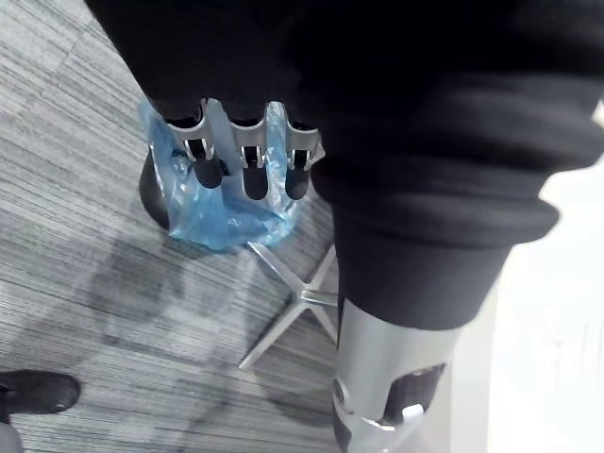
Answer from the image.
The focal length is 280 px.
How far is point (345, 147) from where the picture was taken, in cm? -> Estimated at 6.4 cm.
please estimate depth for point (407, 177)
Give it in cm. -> 6.1 cm from the camera.
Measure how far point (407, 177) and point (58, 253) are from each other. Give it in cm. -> approx 62.6 cm
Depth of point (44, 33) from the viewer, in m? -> Maybe 0.475 m.
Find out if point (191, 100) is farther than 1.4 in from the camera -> yes
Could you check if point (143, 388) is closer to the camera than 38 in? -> yes
